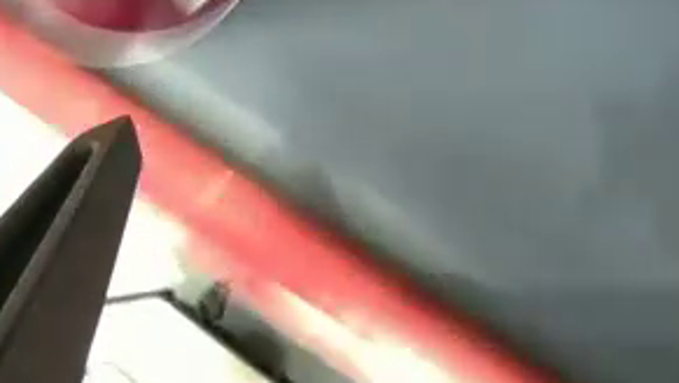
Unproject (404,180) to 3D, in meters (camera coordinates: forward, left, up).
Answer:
(0.172, -0.015, 0.002)

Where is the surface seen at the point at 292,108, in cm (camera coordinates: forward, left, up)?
(17.8, 1.1, 1.9)

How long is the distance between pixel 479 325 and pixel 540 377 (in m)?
0.017

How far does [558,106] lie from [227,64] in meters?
0.077

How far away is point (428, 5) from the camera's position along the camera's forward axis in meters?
0.179

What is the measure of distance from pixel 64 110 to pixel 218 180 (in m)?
0.044

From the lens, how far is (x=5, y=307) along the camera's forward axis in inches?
3.44

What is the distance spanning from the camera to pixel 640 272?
163 millimetres

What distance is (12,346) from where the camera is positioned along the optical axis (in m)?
0.084

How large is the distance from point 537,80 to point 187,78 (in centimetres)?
8.1

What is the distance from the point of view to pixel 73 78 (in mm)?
192

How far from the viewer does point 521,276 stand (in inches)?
6.51

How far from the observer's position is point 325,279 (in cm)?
17.8

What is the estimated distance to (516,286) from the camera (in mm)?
165

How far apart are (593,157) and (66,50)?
0.417 ft

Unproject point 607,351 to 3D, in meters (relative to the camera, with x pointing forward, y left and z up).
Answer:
(0.161, -0.057, -0.034)

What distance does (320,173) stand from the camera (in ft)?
0.571
